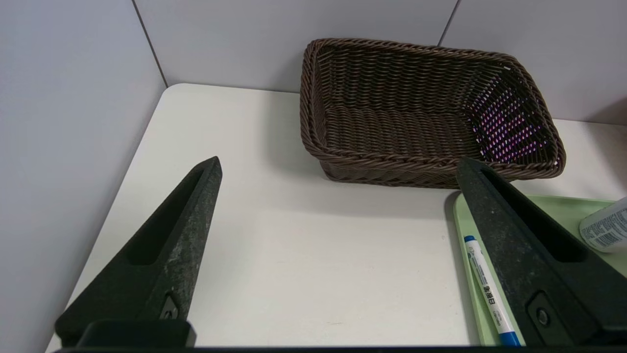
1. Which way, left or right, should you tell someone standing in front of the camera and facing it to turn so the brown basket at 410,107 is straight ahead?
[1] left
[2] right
[1]
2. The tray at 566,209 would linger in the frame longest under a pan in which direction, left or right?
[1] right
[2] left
[1]
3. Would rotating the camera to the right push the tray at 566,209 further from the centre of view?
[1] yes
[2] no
[2]
